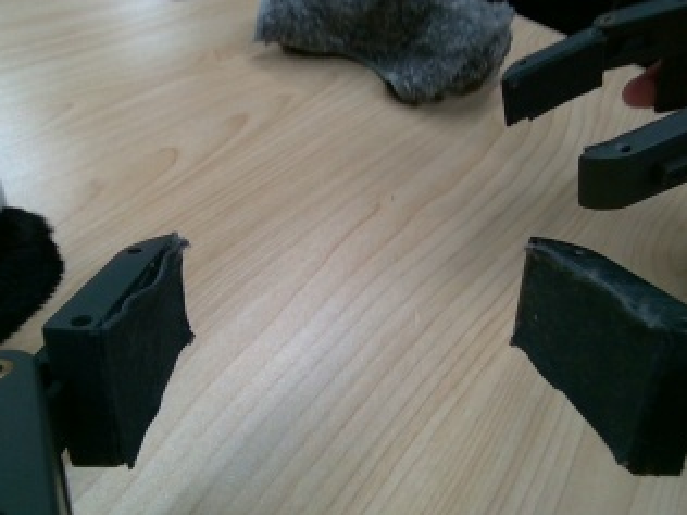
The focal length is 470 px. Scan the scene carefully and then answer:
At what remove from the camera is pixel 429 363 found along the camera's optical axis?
0.179 m

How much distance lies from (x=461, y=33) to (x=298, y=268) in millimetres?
186

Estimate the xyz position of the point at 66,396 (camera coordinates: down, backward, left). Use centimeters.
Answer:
(2.0, -6.6, 4.1)

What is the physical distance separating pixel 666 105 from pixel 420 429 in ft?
0.576

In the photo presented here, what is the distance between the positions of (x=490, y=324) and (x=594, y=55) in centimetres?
11.3

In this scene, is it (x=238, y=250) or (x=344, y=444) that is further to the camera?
(x=238, y=250)

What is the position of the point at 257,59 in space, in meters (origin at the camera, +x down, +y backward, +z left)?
(-0.129, -0.305, 0.056)

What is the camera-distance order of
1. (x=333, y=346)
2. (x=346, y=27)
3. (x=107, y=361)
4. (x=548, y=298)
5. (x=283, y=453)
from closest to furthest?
1. (x=107, y=361)
2. (x=548, y=298)
3. (x=283, y=453)
4. (x=333, y=346)
5. (x=346, y=27)

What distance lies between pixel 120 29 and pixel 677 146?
0.310m

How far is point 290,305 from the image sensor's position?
0.599ft

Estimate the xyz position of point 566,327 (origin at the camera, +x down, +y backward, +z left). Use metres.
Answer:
(0.013, -0.088, -0.040)

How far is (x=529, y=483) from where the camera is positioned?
0.157 meters

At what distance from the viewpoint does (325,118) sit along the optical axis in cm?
27.5

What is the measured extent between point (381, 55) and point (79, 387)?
0.298 metres

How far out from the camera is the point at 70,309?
0.069 meters

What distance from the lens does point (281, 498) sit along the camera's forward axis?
0.136 meters

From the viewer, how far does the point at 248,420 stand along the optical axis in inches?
5.88

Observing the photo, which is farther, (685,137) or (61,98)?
(61,98)

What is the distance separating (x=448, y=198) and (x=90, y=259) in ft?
0.561

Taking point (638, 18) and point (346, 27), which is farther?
point (346, 27)

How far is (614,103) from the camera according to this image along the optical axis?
364mm

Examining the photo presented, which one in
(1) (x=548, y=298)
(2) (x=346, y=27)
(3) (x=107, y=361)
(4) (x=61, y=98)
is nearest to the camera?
(3) (x=107, y=361)

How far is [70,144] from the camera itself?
0.216 meters
